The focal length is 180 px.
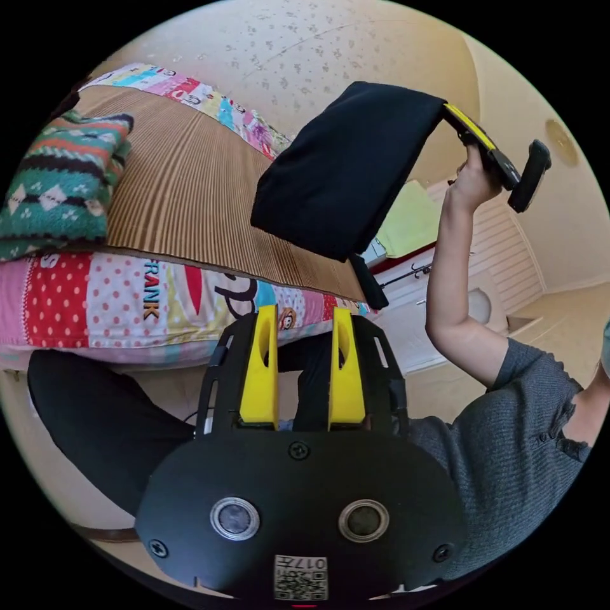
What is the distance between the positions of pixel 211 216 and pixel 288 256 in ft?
0.753

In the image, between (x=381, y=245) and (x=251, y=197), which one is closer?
(x=251, y=197)

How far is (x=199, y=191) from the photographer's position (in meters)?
0.281

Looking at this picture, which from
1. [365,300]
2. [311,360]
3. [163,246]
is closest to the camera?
[163,246]

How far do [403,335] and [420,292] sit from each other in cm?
58.2

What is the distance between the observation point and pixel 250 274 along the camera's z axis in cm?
32.6

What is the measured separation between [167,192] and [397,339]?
2.443 metres

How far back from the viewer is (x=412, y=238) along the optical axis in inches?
69.47

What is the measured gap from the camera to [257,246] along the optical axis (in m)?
0.378

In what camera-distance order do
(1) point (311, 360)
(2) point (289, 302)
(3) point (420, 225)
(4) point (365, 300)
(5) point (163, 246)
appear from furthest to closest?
(3) point (420, 225)
(4) point (365, 300)
(1) point (311, 360)
(2) point (289, 302)
(5) point (163, 246)

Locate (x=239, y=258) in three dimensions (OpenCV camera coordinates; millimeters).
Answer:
(-132, -102, 320)

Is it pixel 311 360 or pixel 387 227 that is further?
pixel 387 227

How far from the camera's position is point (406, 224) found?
1784mm

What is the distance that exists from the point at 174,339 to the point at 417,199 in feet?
8.447

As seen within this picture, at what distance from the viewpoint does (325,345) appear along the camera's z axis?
0.557 m

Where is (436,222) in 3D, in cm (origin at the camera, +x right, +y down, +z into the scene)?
(151.5, -106.0, 163.7)

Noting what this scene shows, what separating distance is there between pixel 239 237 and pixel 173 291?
199mm

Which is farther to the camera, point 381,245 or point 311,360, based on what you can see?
point 381,245

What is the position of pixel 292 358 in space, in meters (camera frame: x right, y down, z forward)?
(-0.055, 0.167, 0.626)

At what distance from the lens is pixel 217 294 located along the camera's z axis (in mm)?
253

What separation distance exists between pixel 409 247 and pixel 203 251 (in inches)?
83.66

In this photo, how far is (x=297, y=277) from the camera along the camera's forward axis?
47.0 cm

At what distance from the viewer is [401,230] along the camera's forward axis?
180.9cm
